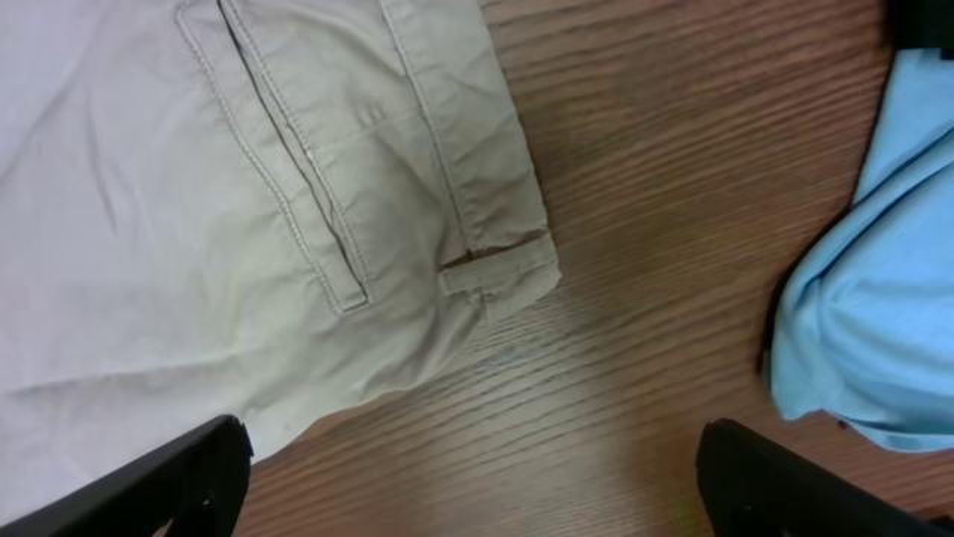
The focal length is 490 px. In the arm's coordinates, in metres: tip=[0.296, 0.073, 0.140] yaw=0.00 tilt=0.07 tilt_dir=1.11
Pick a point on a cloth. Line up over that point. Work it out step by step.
Cloth: pixel (273, 217)
Going straight down, the gripper lands at: (464, 231)
Gap right in the image ≈ -0.092 m
Gap up in the image ≈ 0.006 m
Image right, in the arm's axes = (cos(yaw), sin(yaw)) = (cos(0.00), sin(0.00)) = (1.000, 0.000)
Image up, in the arm's axes = (-sin(yaw), cos(yaw)) = (0.000, 1.000)
Move = gap right × image right + gap up × image up = -0.092 × (1.000, 0.000) + 0.006 × (0.000, 1.000) = (-0.092, 0.006) m
Goal = tip + move = (0.296, 0.073) + (-0.092, 0.006) = (0.204, 0.079) m
Distance to move = √((-0.092)² + 0.006²) = 0.092 m
Lined up before moving (within 0.02 m)? 0.092 ≥ 0.02, so no
